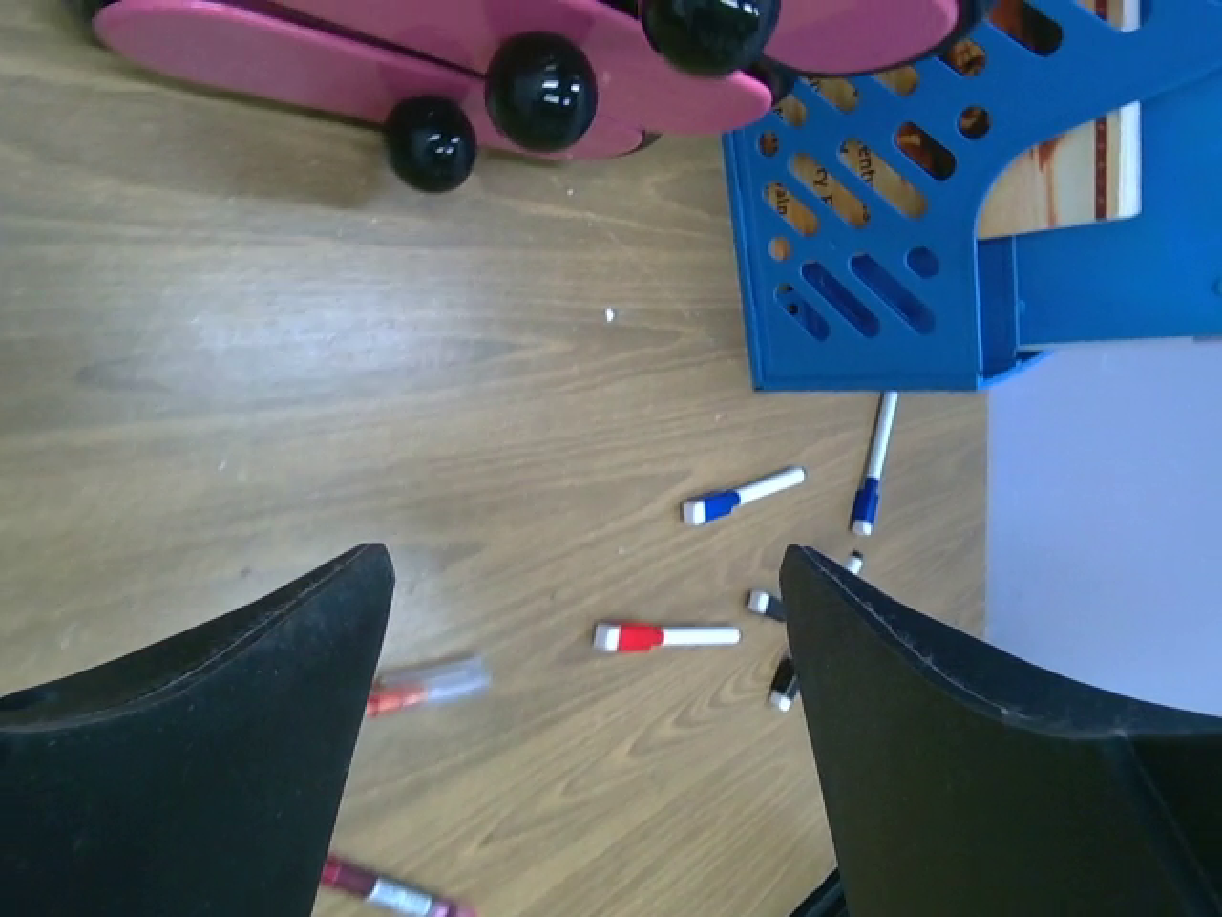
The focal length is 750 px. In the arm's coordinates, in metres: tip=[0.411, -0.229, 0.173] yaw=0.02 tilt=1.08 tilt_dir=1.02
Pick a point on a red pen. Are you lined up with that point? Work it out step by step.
Red pen: at (375, 889)
Spot straight below the gripper: (290, 512)
Gap right in the picture ≈ 0.026 m
Gap up in the picture ≈ -0.144 m
Picture right, in the arm's axes = (cos(yaw), sin(yaw)) = (cos(0.02), sin(0.02)) = (1.000, 0.020)
Picture up, in the arm's axes = (-sin(yaw), cos(yaw)) = (-0.020, 1.000)
Move = gap right × picture right + gap up × picture up = 0.026 × (1.000, 0.020) + (-0.144) × (-0.020, 1.000) = (0.029, -0.143) m
Goal = tip + move = (0.411, -0.229) + (0.029, -0.143) = (0.440, -0.372) m
Length of the move = √(0.029² + (-0.143)²) = 0.146 m
Lined up (within 0.02 m)? 0.146 ≥ 0.02, so no
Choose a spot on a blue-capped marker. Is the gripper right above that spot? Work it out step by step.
Blue-capped marker: at (715, 505)
Spot straight below the gripper: (290, 512)
Gap right in the picture ≈ 0.219 m
Gap up in the picture ≈ -0.011 m
Picture right, in the arm's axes = (cos(yaw), sin(yaw)) = (cos(0.02), sin(0.02)) = (1.000, 0.020)
Picture up, in the arm's axes = (-sin(yaw), cos(yaw)) = (-0.020, 1.000)
Move = gap right × picture right + gap up × picture up = 0.219 × (1.000, 0.020) + (-0.011) × (-0.020, 1.000) = (0.219, -0.007) m
Goal = tip + move = (0.411, -0.229) + (0.219, -0.007) = (0.630, -0.236) m
Length of the move = √(0.219² + (-0.007)²) = 0.219 m
Lined up (within 0.02 m)? 0.219 ≥ 0.02, so no
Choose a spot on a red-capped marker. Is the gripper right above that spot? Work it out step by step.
Red-capped marker: at (613, 639)
Spot straight below the gripper: (290, 512)
Gap right in the picture ≈ 0.146 m
Gap up in the picture ≈ -0.070 m
Picture right, in the arm's axes = (cos(yaw), sin(yaw)) = (cos(0.02), sin(0.02)) = (1.000, 0.020)
Picture up, in the arm's axes = (-sin(yaw), cos(yaw)) = (-0.020, 1.000)
Move = gap right × picture right + gap up × picture up = 0.146 × (1.000, 0.020) + (-0.070) × (-0.020, 1.000) = (0.147, -0.067) m
Goal = tip + move = (0.411, -0.229) + (0.147, -0.067) = (0.558, -0.296) m
Length of the move = √(0.147² + (-0.067)²) = 0.162 m
Lined up (within 0.02 m)? 0.162 ≥ 0.02, so no
